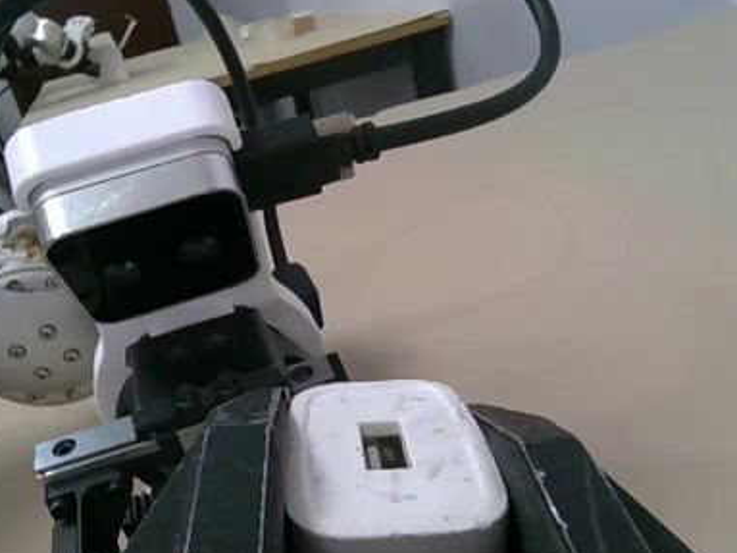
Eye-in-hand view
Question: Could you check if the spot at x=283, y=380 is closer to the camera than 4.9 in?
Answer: Nope

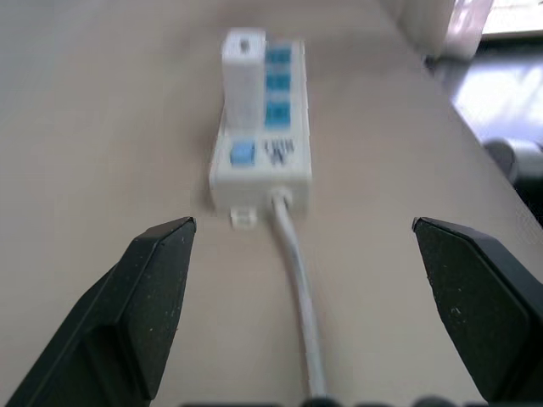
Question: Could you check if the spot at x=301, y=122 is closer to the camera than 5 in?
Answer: Nope

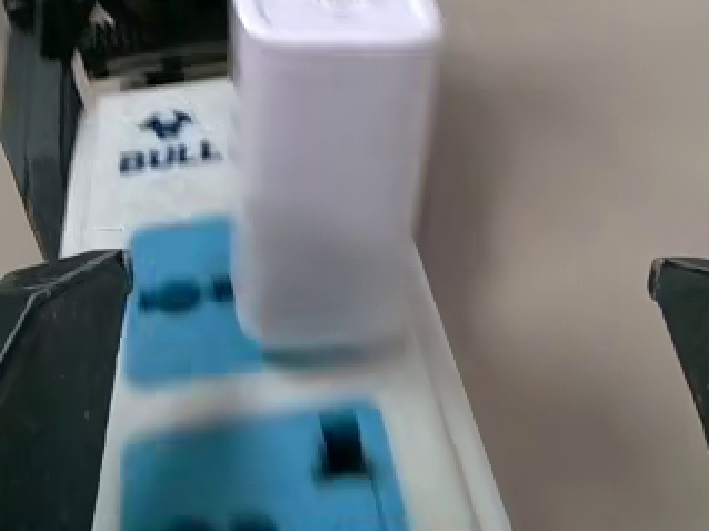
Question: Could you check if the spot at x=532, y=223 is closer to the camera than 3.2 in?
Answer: Nope

